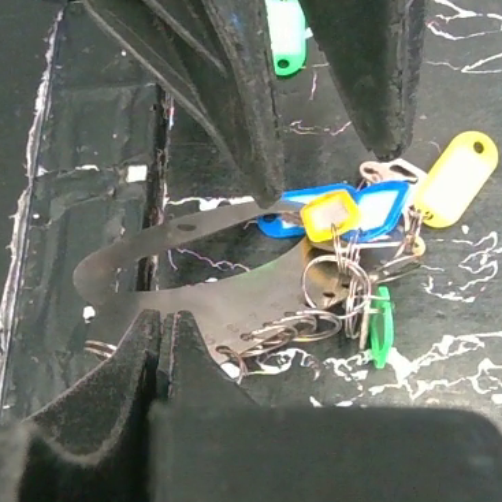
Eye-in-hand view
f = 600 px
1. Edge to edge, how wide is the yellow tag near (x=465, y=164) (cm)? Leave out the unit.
2.2
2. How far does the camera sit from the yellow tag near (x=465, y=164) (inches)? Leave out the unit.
10.4
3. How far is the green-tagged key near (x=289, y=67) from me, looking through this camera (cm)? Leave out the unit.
29.9
